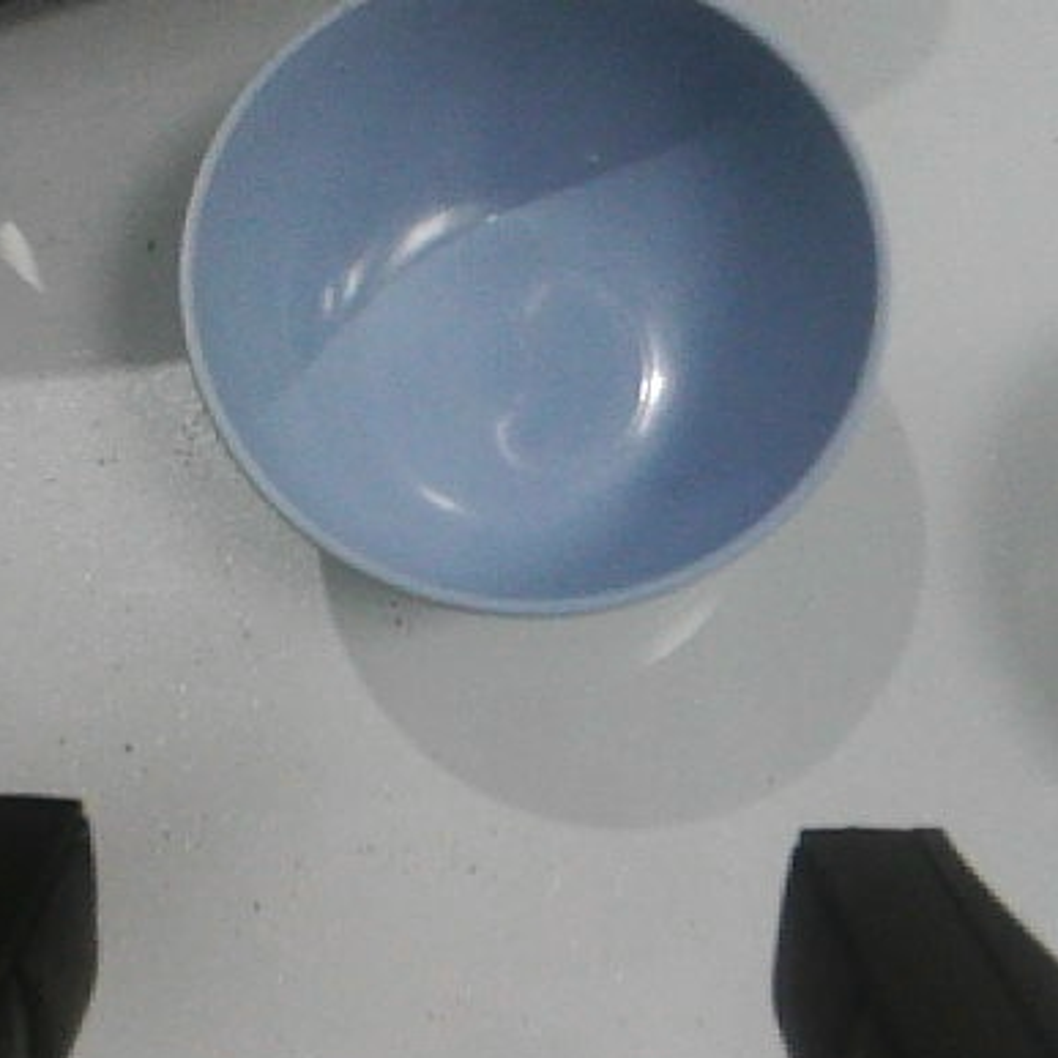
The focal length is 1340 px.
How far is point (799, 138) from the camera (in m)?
0.274
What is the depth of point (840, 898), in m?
0.097
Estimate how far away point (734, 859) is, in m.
0.289
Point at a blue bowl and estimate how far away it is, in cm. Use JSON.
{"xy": [529, 261], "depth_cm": 32.2}
